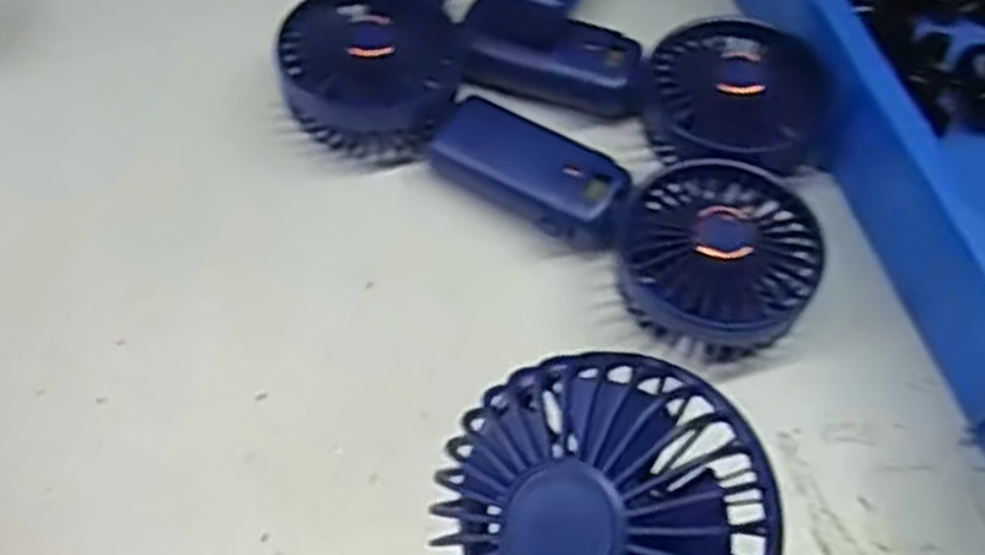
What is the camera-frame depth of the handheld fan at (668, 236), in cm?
44.3
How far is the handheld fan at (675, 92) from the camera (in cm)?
48.2
